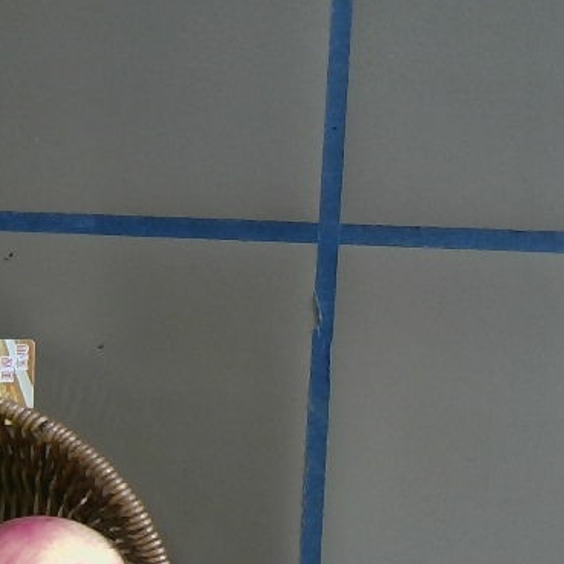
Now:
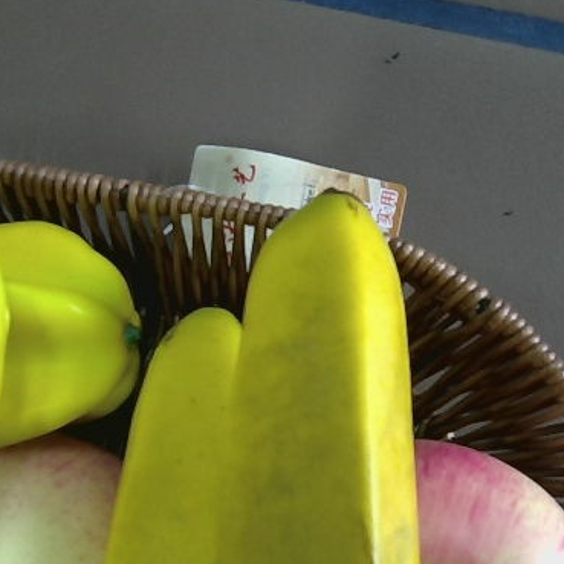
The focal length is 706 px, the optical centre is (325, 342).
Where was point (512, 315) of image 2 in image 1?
[61, 430]
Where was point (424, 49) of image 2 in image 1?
[28, 247]
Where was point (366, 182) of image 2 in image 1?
[4, 343]
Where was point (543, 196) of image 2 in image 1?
[120, 331]
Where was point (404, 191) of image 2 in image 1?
[32, 343]
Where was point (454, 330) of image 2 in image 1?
[38, 442]
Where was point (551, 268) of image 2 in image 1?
[133, 378]
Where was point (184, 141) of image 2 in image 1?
out of view
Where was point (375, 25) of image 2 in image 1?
out of view
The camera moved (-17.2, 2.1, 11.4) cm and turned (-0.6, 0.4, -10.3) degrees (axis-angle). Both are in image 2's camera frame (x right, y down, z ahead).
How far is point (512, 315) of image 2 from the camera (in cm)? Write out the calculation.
In image 1: (61, 430)
Lens distortion: small
With the camera's turn undone = (61, 430) rotated by (0.6, -0.4, 10.3) degrees = (45, 374)
Shift in x = 45 - 512 = -467 px
Pixels from centre = 45 - 325 = -280 px
Depth = (focal length · move right - pixels from centre · move ahead) / shift = (706 · (-17.2) - (-280) · 11.4) / (-467) = (-12143.2 - (-3192)) / (-467) = -8951.2 / (-467) = 19.2 cm
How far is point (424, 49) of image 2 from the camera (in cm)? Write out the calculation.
In image 1: (28, 247)
Lens distortion: small
With the camera's turn undone = (28, 247) rotated by (0.6, -0.4, 10.3) degrees = (44, 187)
Shift in x = 44 - 424 = -380 px
Pixels from centre = 44 - 325 = -281 px
Depth = (focal length · move right - pixels from centre · move ahead) / shift = (706 · (-17.2) - (-281) · 11.4) / (-380) = (-12143.2 - (-3203.4)) / (-380) = -8939.8 / (-380) = 23.5 cm
